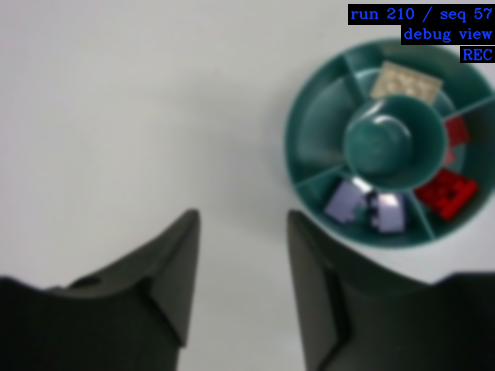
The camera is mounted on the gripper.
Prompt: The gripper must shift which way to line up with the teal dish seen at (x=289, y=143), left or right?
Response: Confirmed: right.

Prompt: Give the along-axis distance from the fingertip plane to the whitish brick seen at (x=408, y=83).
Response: The whitish brick seen at (x=408, y=83) is 152 millimeters ahead.

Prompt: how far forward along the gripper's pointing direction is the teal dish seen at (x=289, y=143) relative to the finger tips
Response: I'd say 113 millimeters.

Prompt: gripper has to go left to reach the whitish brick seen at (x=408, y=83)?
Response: no

